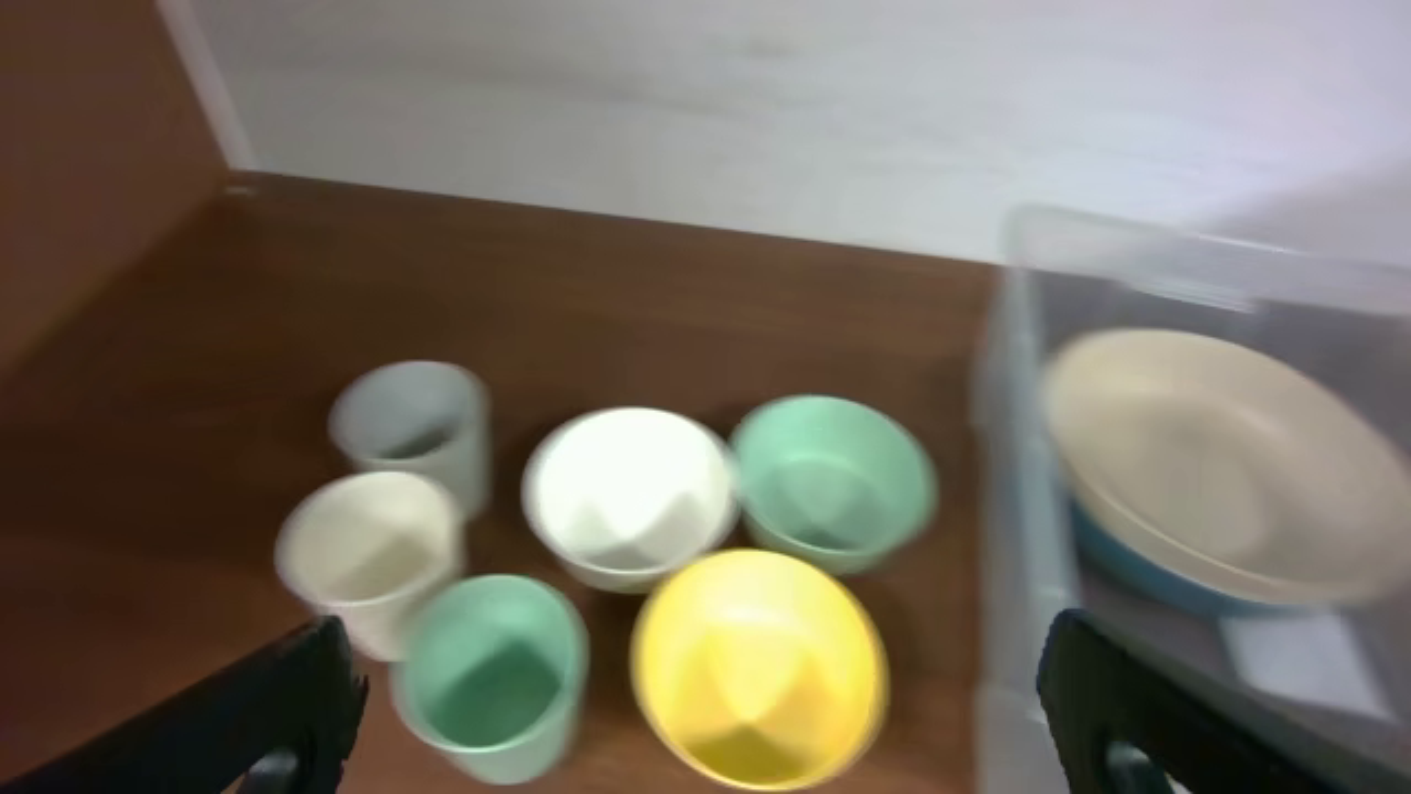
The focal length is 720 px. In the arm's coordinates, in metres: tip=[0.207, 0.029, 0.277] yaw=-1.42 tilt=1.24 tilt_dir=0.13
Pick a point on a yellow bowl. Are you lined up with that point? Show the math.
Yellow bowl: pixel (757, 647)
Spot straight below the gripper: below the image
Gap right in the image ≈ 0.045 m
Gap up in the image ≈ 0.138 m
Image right, in the arm's axes = (cos(yaw), sin(yaw)) = (cos(-1.42), sin(-1.42)) = (0.150, -0.989)
Image up, in the arm's axes = (-sin(yaw), cos(yaw)) = (0.989, 0.150)
Move = gap right * image right + gap up * image up = 0.045 * (0.150, -0.989) + 0.138 * (0.989, 0.150) = (0.143, -0.024) m
Goal = tip + move = (0.207, 0.029) + (0.143, -0.024) = (0.350, 0.005) m
Length of the move = sqrt(0.143^2 + (-0.024)^2) = 0.145 m
Lined up (within 0.02 m)? 0.145 >= 0.02, so no
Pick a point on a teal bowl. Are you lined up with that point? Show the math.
Teal bowl: pixel (841, 499)
Spot straight below the gripper: below the image
Gap right in the image ≈ 0.105 m
Gap up in the image ≈ 0.243 m
Image right, in the arm's axes = (cos(yaw), sin(yaw)) = (cos(-1.42), sin(-1.42)) = (0.150, -0.989)
Image up, in the arm's axes = (-sin(yaw), cos(yaw)) = (0.989, 0.150)
Move = gap right * image right + gap up * image up = 0.105 * (0.150, -0.989) + 0.243 * (0.989, 0.150) = (0.256, -0.067) m
Goal = tip + move = (0.207, 0.029) + (0.256, -0.067) = (0.463, -0.038) m
Length of the move = sqrt(0.256^2 + (-0.067)^2) = 0.265 m
Lined up (within 0.02 m)? 0.265 >= 0.02, so no
